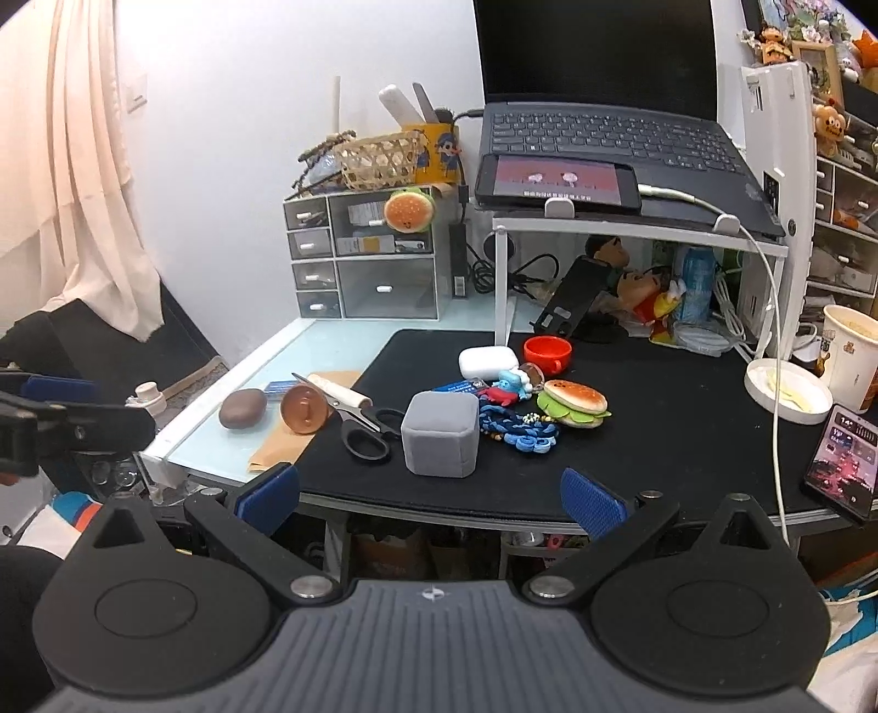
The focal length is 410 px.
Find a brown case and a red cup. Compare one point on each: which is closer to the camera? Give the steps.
Brown case: pixel (243, 408), depth ≈ 35.1 cm
Red cup: pixel (547, 353), depth ≈ 40.4 cm
Depths: 35.1 < 40.4
Closer: brown case
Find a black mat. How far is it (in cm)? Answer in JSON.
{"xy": [631, 439], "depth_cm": 30.2}
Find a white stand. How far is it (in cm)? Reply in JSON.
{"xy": [637, 231], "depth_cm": 34.6}
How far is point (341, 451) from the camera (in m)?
0.318
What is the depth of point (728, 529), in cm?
6.8
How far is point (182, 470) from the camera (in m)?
0.323
